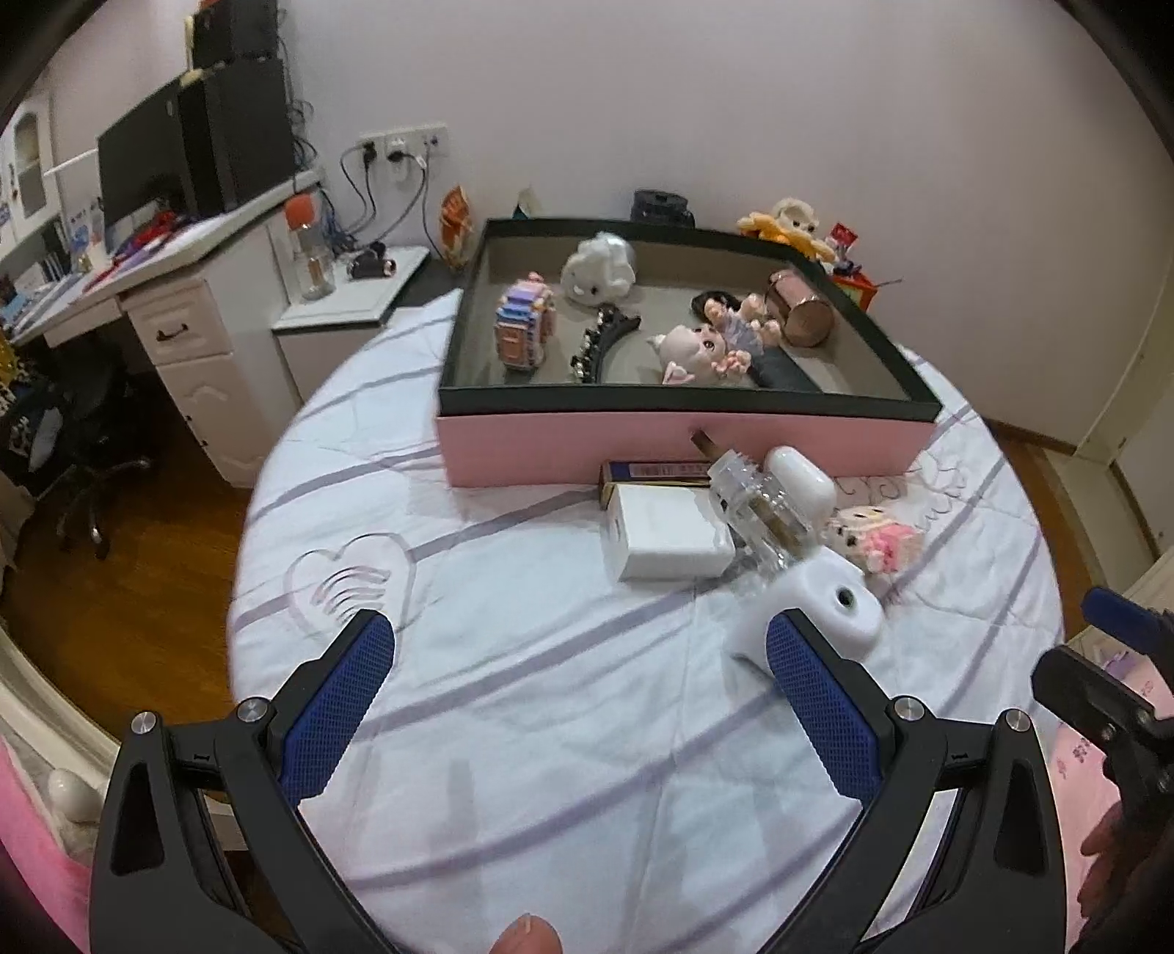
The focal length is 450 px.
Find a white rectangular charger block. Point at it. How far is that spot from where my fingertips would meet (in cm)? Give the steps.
Where the fingertips would meet: pixel (574, 600), depth ≈ 13.1 cm
White rectangular charger block: pixel (662, 531), depth ≈ 18.5 cm
Forward = object depth − fingertip depth = 18.5 − 13.1 = 5.4 cm
Right of the fingertips ≈ 3.6 cm
Down from the fingertips ≈ -1.4 cm
Total distance = √(forward² + right² + down²) = √(5.4² + 3.6² + (-1.4)²) = 6.6 cm
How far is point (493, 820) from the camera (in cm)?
12.4
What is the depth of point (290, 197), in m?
0.780
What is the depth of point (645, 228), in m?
0.337
